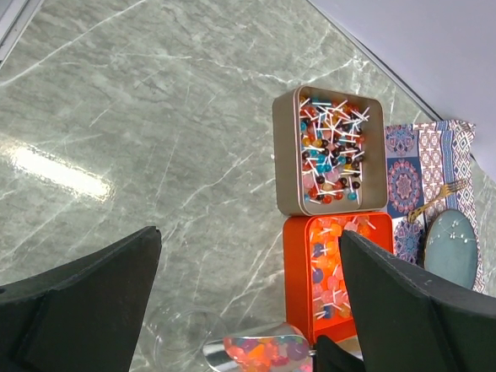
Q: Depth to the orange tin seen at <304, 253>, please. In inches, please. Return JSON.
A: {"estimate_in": 18.0}
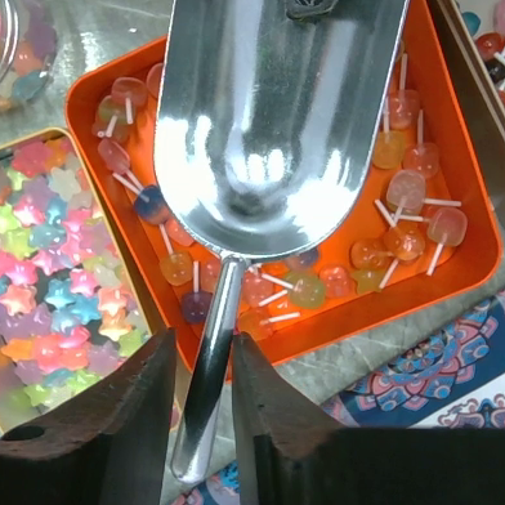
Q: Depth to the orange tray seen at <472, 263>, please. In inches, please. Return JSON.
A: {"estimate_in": 11.2}
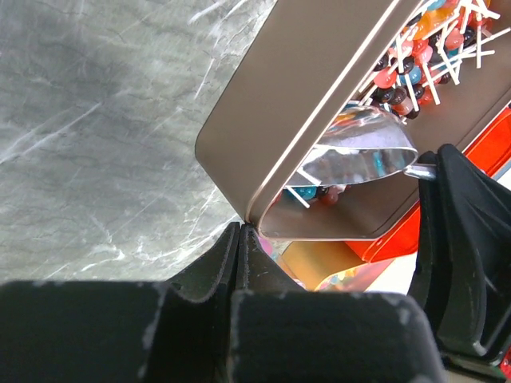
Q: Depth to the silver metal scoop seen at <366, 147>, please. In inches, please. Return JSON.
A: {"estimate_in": 6.3}
